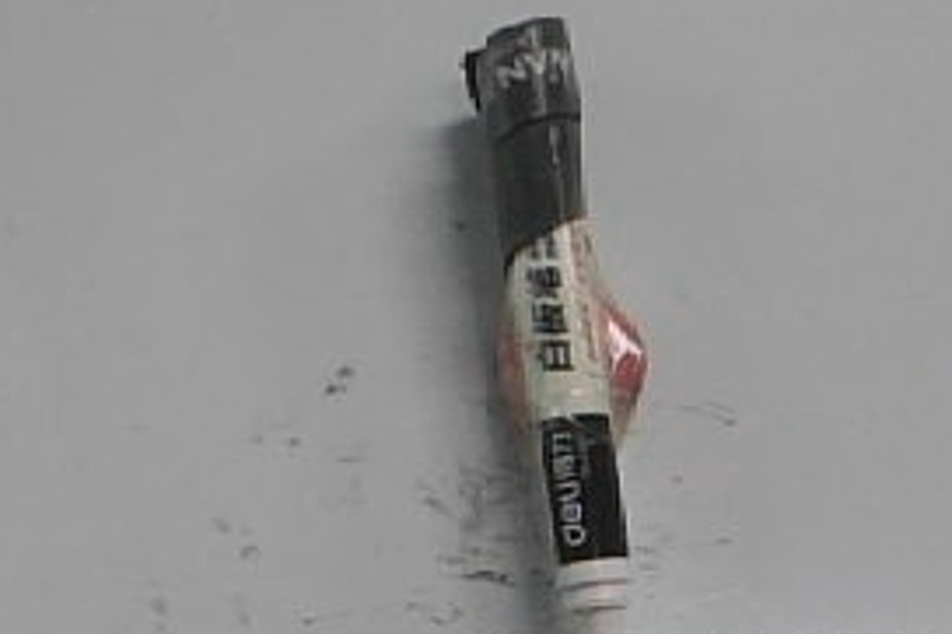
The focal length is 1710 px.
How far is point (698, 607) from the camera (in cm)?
34.4
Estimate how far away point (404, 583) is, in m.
0.35
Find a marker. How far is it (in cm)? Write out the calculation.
Pixel: (572, 355)
Edge pixels: (493, 33), (629, 595)
Apparent size = sqrt((629 - 493)**2 + (595 - 33)**2) = 578 px
Real size ~ 11.4 cm
Depth = focal length * real size / apparent size = 1710 * 11.4 / 578 = 33.7 cm
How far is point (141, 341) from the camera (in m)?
0.36
